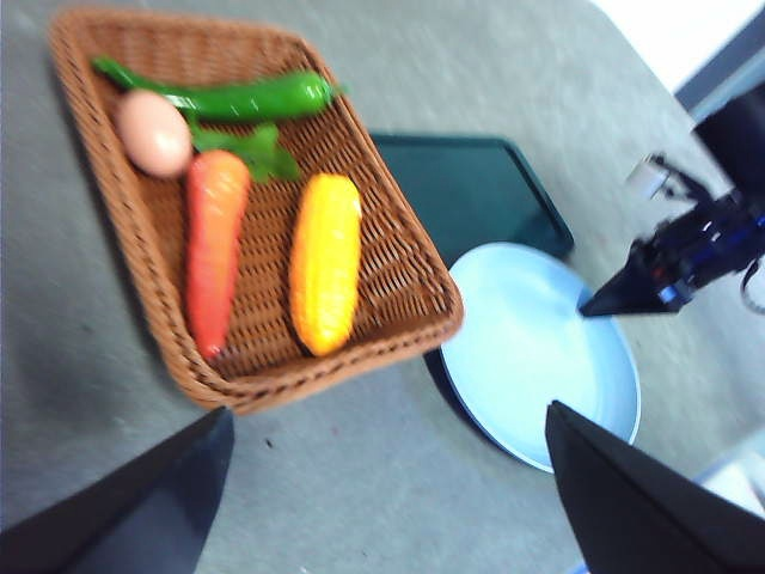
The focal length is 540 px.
> Imagine someone sliding the flat black tray near <466, 191> over to the orange-yellow corn. Right or left, in the image?
left
> Should the robot shift its gripper right or left to make more space between the gripper and the carrot?
right
> If the long green pepper were picked up and set down at the flat black tray near <466, 191>, which way would it have moved across the image: left or right?
right
> Consider the orange-yellow corn. Is the pinkish round fruit near <153, 130> to its right or its left in the image?
left
> To line up with the brown wicker basket near <346, 358>, should the gripper sidestep left or right?
left
> camera-relative depth of the flat black tray near <466, 191> versus the brown wicker basket near <346, 358>: closer or farther?
farther
